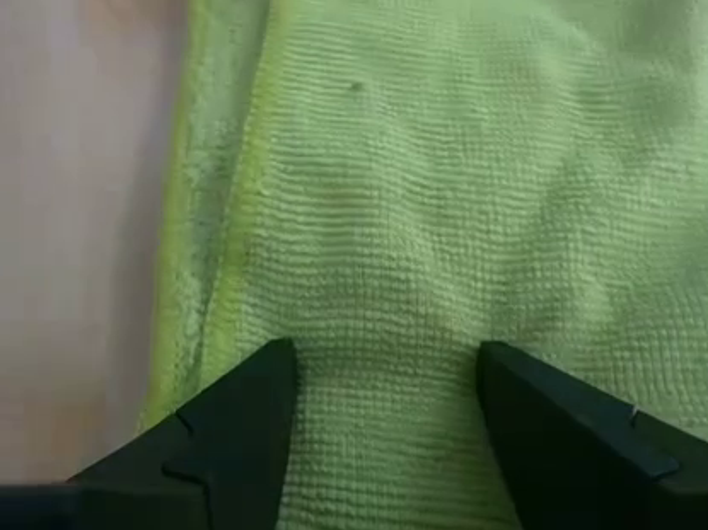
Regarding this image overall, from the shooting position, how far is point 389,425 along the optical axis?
0.099 meters

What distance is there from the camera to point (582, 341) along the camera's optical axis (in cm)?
10.3

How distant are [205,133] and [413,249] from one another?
5.1cm

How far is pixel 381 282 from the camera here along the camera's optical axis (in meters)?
0.104

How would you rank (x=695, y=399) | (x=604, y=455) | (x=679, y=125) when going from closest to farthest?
1. (x=604, y=455)
2. (x=695, y=399)
3. (x=679, y=125)

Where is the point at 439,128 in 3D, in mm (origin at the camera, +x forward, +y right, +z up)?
(119, 18, 29)

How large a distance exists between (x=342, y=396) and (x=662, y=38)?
10.9 cm

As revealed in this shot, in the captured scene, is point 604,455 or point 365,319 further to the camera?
point 365,319

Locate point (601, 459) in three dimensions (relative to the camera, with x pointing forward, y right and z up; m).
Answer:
(0.068, 0.030, -0.024)

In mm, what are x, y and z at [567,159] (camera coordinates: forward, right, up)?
(117, 44, 22)

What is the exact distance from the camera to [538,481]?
8.4 centimetres

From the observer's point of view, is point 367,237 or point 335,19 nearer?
point 367,237

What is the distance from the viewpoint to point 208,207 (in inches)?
4.43

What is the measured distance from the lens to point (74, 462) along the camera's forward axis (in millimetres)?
95

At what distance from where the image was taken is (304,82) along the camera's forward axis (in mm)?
120

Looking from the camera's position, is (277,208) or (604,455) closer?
(604,455)

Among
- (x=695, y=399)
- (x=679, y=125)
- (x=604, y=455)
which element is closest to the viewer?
(x=604, y=455)

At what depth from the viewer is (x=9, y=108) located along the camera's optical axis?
12.2cm

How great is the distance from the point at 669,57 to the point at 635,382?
7.6 centimetres

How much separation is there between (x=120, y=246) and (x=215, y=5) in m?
0.062

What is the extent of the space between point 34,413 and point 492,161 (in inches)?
3.93

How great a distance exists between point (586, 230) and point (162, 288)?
83 millimetres

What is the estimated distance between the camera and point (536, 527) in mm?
84
